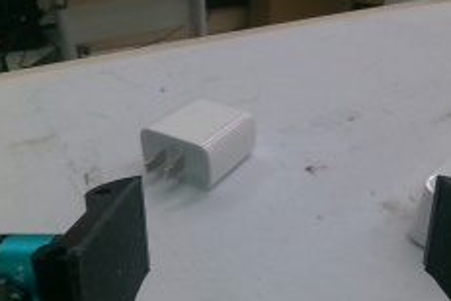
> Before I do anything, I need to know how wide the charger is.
Looks like 64 millimeters.
